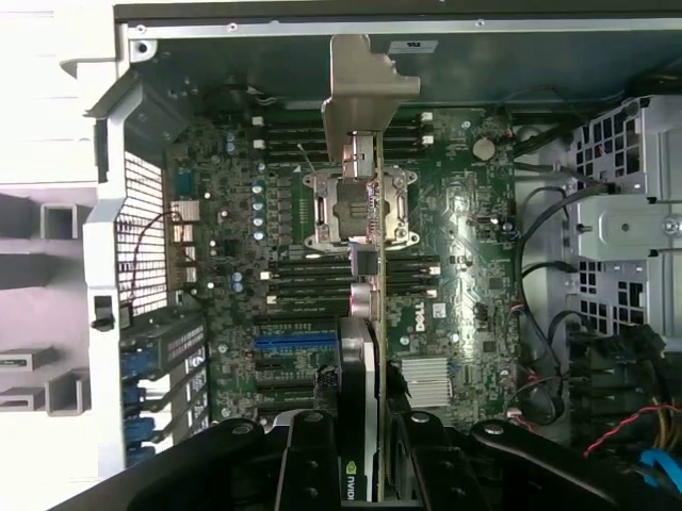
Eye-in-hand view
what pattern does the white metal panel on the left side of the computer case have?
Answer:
it has a grid of small rectangular holes.
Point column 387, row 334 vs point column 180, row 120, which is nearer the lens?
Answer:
point column 180, row 120
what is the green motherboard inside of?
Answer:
an open computer case
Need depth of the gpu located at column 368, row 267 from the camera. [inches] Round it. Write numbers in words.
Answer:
six inches
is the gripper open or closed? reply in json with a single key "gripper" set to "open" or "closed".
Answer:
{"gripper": "closed"}
